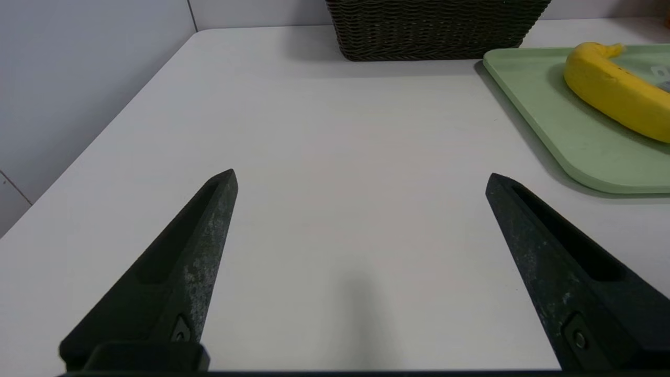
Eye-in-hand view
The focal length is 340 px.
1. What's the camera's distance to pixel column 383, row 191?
26.6 centimeters
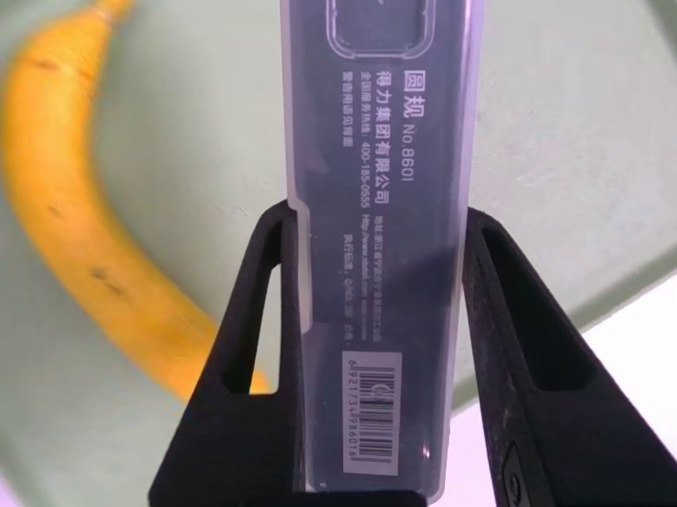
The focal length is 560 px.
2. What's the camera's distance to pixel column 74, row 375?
25.5 centimeters
